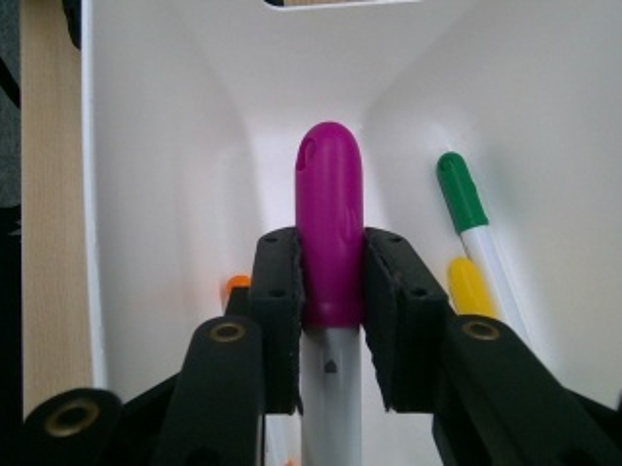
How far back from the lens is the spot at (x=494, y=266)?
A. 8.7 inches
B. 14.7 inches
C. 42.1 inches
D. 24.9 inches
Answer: A. 8.7 inches
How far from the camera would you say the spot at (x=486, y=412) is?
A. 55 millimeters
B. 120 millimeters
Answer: A. 55 millimeters
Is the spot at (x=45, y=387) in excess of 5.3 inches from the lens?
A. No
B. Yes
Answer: B. Yes
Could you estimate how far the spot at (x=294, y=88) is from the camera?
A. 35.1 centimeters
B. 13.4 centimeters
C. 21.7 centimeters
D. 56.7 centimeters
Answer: C. 21.7 centimeters
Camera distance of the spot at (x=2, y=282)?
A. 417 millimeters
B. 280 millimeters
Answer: B. 280 millimeters
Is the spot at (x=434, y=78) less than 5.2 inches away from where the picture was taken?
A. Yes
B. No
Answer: B. No
